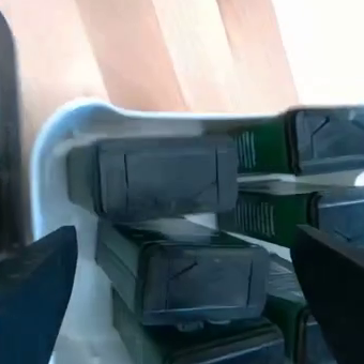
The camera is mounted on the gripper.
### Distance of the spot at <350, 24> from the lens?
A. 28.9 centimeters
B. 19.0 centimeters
A.

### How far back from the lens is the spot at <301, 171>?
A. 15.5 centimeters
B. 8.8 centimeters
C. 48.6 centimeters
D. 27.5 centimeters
A.

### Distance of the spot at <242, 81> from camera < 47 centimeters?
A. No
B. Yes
B.

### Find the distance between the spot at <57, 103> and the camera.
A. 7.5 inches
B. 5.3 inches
A.

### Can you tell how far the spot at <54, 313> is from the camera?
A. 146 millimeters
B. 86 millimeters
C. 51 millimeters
B.

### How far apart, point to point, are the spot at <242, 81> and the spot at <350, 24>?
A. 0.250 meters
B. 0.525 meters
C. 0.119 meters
C.

